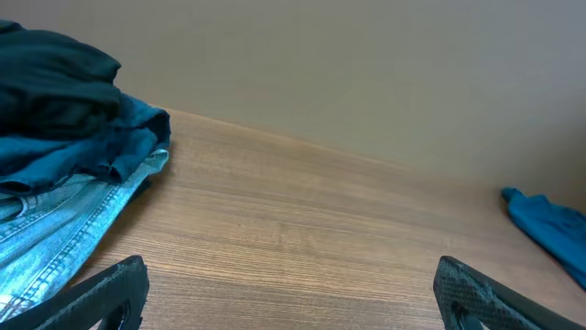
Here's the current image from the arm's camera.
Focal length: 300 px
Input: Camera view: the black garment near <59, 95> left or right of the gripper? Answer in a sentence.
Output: Relative to the gripper, the black garment near <59, 95> is on the left.
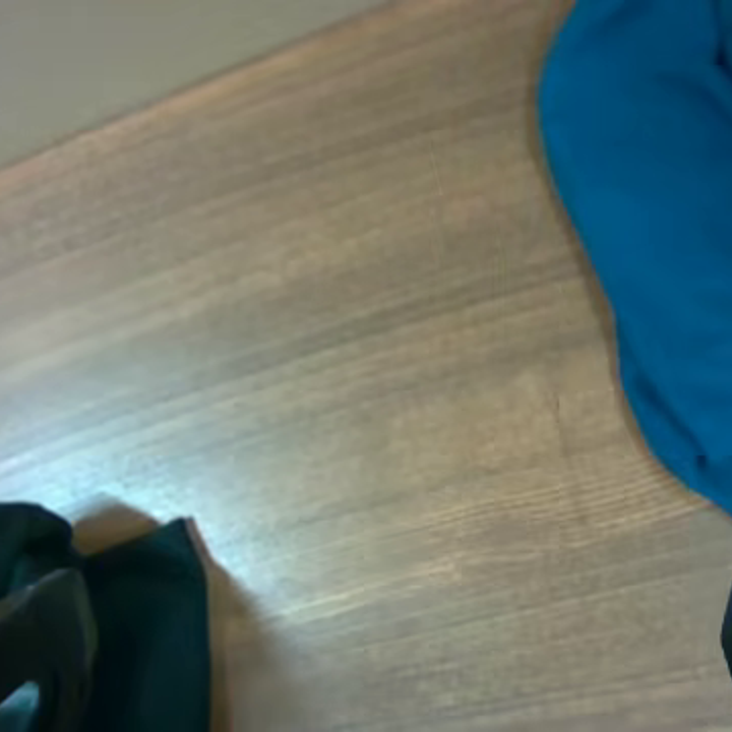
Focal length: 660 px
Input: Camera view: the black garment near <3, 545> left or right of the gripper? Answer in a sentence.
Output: Relative to the gripper, the black garment near <3, 545> is on the left.
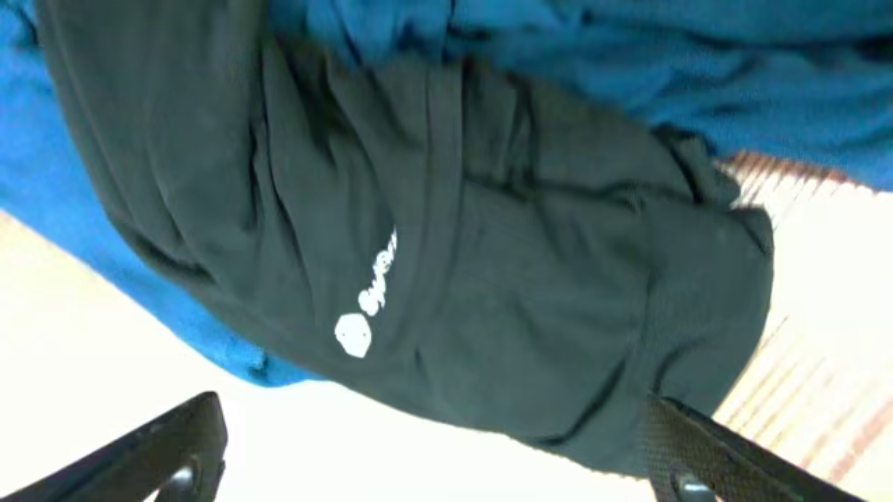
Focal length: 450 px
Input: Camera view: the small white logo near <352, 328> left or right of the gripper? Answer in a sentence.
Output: Relative to the gripper, the small white logo near <352, 328> is on the left.
